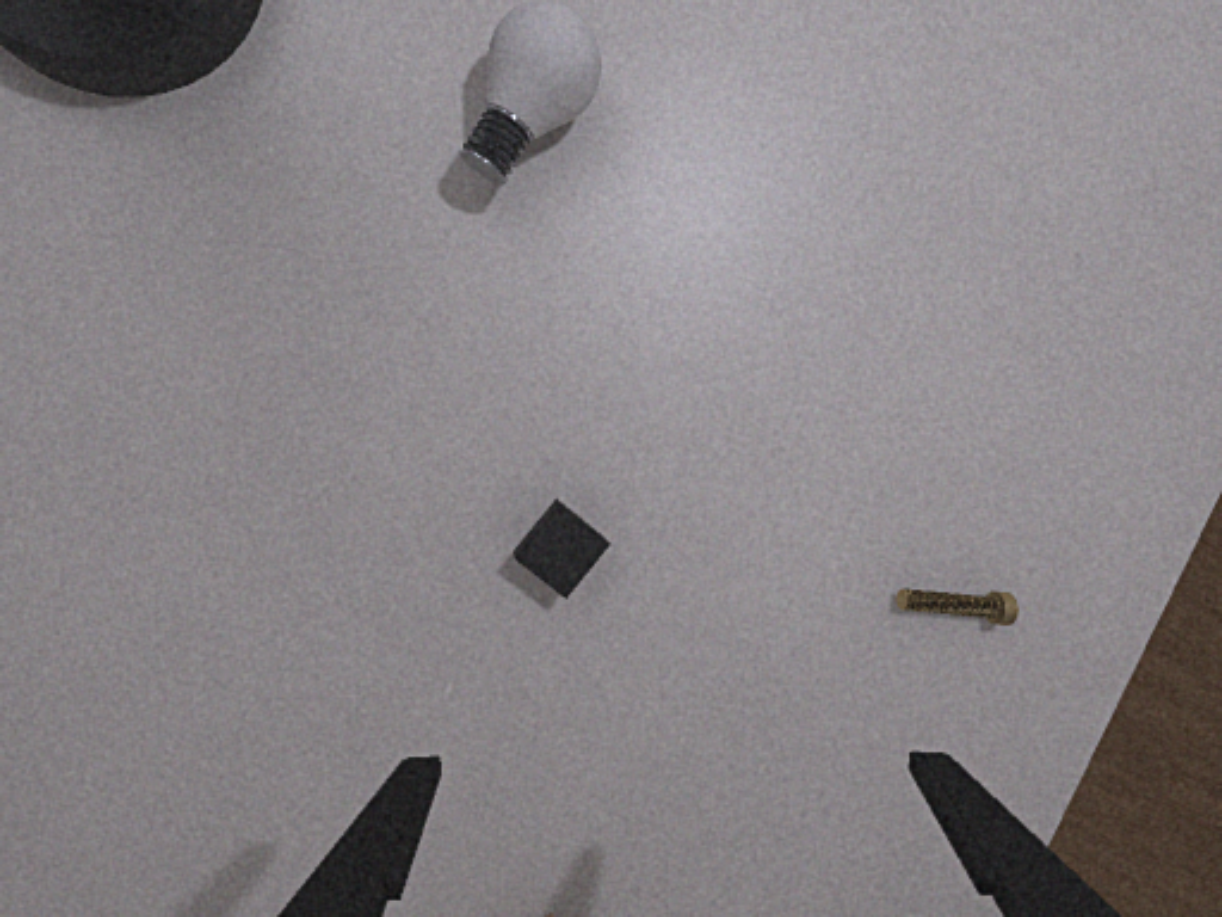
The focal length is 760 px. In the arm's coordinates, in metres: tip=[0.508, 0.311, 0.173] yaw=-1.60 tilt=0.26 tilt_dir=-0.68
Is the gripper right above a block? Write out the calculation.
Block: at (562, 548)
Going straight down, the gripper lands at: (589, 595)
Gap right in the picture ≈ -0.010 m
Gap up in the picture ≈ 0.020 m
Picture right, in the arm's axes = (cos(yaw), sin(yaw)) = (cos(-1.60), sin(-1.60)) = (-0.029, -1.000)
Picture up, in the arm's axes = (-sin(yaw), cos(yaw)) = (1.000, -0.029)
Move = gap right × picture right + gap up × picture up = -0.010 × (-0.029, -1.000) + 0.020 × (1.000, -0.029) = (0.020, 0.009) m
New position = tip + move = (0.508, 0.311) + (0.020, 0.009) = (0.528, 0.320) m
Length of the move = √(0.020² + 0.009²) = 0.022 m
Lined up (within 0.02 m)? 0.022 ≥ 0.02, so no
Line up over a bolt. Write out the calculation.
Bolt: at (963, 605)
Going straight down, the gripper lands at: (589, 595)
Gap right in the picture ≈ 0.137 m
Gap up in the picture ≈ -0.008 m
Picture right, in the arm's axes = (cos(yaw), sin(yaw)) = (cos(-1.60), sin(-1.60)) = (-0.029, -1.000)
Picture up, in the arm's axes = (-sin(yaw), cos(yaw)) = (1.000, -0.029)
Move = gap right × picture right + gap up × picture up = 0.137 × (-0.029, -1.000) + (-0.008) × (1.000, -0.029) = (-0.012, -0.137) m
New position = tip + move = (0.508, 0.311) + (-0.012, -0.137) = (0.496, 0.174) m
Length of the move = √((-0.012)² + (-0.137)²) = 0.138 m
Lined up to begin with (within 0.02 m)? 0.138 ≥ 0.02, so no
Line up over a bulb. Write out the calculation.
Bulb: at (533, 82)
Going straight down, the gripper lands at: (589, 595)
Gap right in the picture ≈ -0.018 m
Gap up in the picture ≈ 0.161 m
Picture right, in the arm's axes = (cos(yaw), sin(yaw)) = (cos(-1.60), sin(-1.60)) = (-0.029, -1.000)
Picture up, in the arm's axes = (-sin(yaw), cos(yaw)) = (1.000, -0.029)
Move = gap right × picture right + gap up × picture up = -0.018 × (-0.029, -1.000) + 0.161 × (1.000, -0.029) = (0.162, 0.013) m
New position = tip + move = (0.508, 0.311) + (0.162, 0.013) = (0.670, 0.324) m
Length of the move = √(0.162² + 0.013²) = 0.163 m
Lined up to begin with (within 0.02 m)? 0.163 ≥ 0.02, so no
